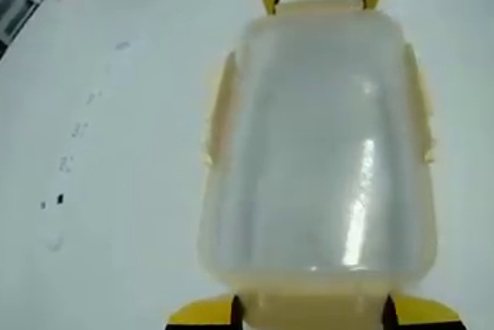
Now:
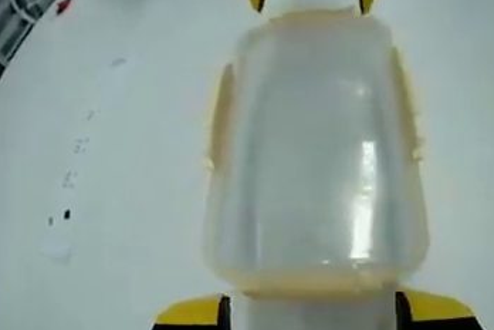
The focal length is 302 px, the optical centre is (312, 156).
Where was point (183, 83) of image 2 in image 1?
[187, 70]
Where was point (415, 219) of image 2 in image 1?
[419, 223]
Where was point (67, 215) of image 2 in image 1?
[60, 199]
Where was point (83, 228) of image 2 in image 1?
[78, 215]
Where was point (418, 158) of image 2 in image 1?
[429, 160]
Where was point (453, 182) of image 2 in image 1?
[459, 188]
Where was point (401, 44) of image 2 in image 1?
[412, 43]
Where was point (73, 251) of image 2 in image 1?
[67, 237]
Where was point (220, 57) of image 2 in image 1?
[225, 44]
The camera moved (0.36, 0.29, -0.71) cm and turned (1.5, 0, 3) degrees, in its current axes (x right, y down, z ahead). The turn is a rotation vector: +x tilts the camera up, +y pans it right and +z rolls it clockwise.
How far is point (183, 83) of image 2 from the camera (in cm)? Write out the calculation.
Same point in image 1: (187, 70)
Lens distortion: too large to triangulate
Depth ≈ 28.8 cm
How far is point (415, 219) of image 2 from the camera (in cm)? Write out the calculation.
Same point in image 1: (419, 223)
Lens distortion: too large to triangulate
Depth ≈ 20.1 cm
